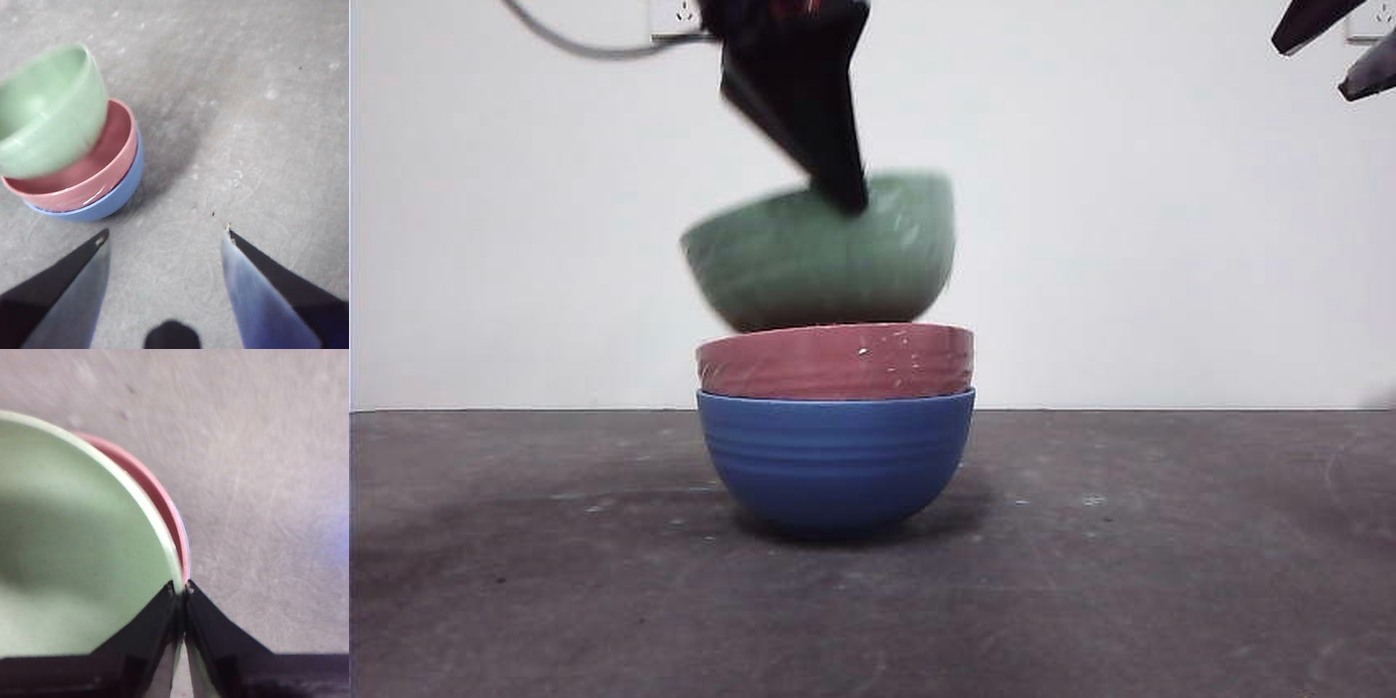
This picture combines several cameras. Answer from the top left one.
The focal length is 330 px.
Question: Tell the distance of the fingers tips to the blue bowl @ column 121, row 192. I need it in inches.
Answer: The gap is 7.9 in.

